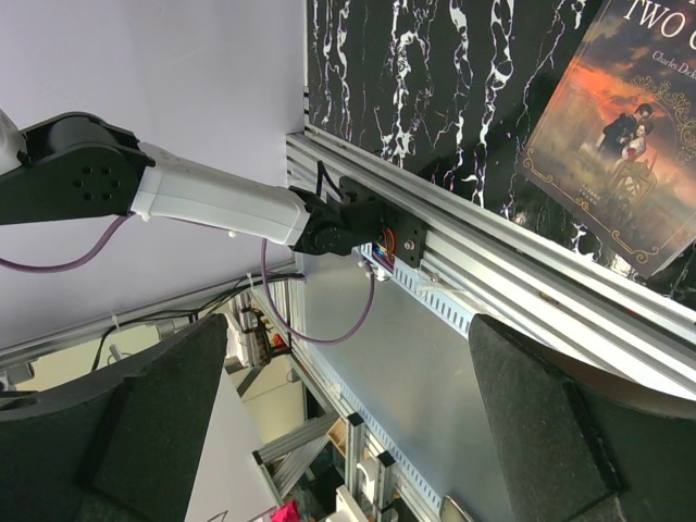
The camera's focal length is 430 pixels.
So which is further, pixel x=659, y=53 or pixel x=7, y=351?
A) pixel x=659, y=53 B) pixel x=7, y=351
B
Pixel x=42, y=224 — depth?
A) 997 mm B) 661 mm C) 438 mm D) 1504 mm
B
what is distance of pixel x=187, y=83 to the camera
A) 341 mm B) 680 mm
B
